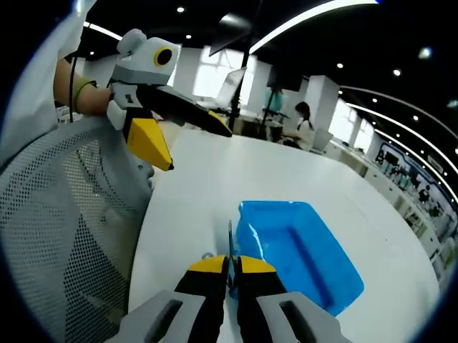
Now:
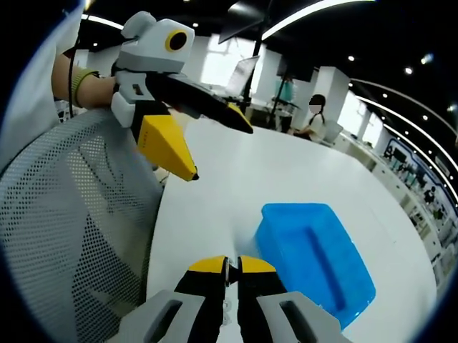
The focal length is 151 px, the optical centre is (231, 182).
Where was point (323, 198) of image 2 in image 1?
[305, 198]
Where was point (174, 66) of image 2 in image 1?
[161, 78]
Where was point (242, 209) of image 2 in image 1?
[224, 210]
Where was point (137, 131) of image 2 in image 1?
[126, 132]
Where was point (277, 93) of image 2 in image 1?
[267, 103]
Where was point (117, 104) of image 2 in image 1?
[111, 110]
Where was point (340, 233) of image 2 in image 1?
[321, 229]
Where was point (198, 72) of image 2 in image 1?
[191, 85]
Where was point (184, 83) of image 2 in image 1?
[170, 94]
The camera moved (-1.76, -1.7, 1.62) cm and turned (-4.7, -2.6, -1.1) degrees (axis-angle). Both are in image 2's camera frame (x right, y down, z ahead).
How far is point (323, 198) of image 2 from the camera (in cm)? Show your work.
Match in image 1: (305, 198)
Lens distortion: too large to triangulate
Estimated depth ≈ 31.3 cm
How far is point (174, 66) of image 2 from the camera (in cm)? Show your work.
Match in image 1: (161, 78)
Lens distortion: too large to triangulate
Estimated depth ≈ 12.6 cm
